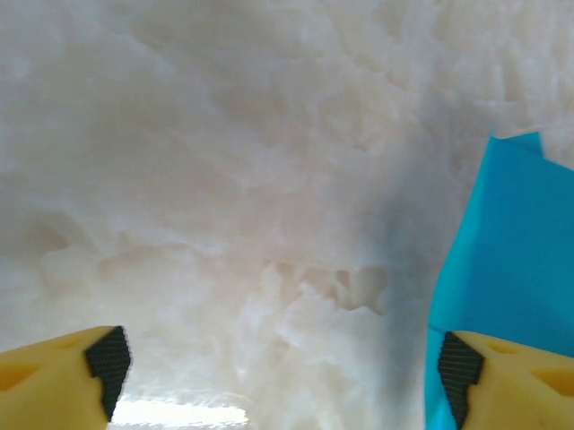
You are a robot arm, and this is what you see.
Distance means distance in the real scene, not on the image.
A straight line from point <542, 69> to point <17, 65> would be 34.6 cm long.
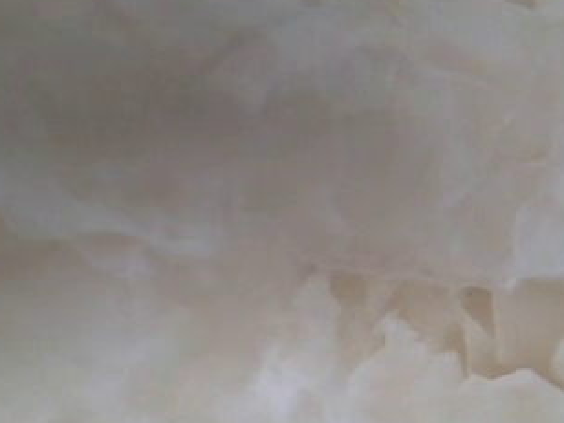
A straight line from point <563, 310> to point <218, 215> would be 9.8 cm long.
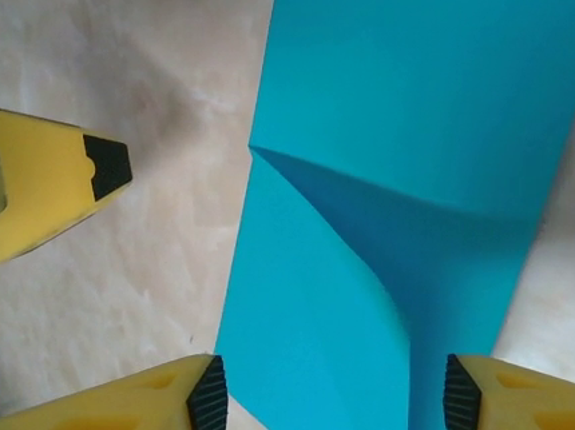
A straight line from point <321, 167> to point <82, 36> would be 16.4 cm long.
